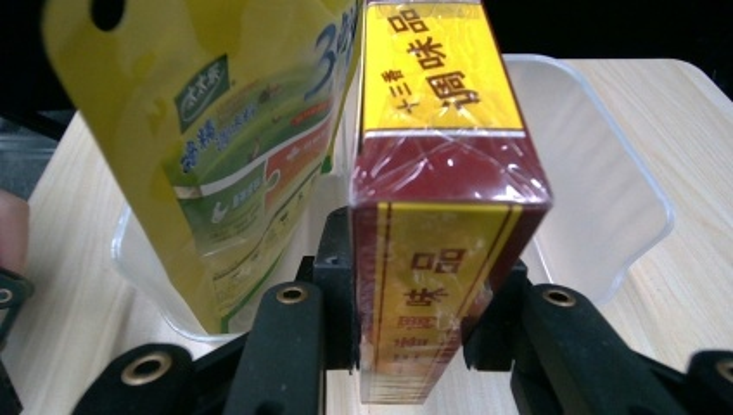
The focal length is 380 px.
Locate the pouch and estimate the distance from the camera (mm).
(234, 147), 101 mm
How far away does pixel (623, 289) sit from the point where this was shot? Use mm. Roughly is fine.
245
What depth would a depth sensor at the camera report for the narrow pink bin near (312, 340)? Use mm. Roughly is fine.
narrow pink bin not found
At what distance from the camera does the bin near (605, 189) appear? Use mm. Roughly is fine.
204
Based on this photo, what's the distance between the box near (441, 215) and pixel (270, 147)? Use mm. Roughly is fine.
90
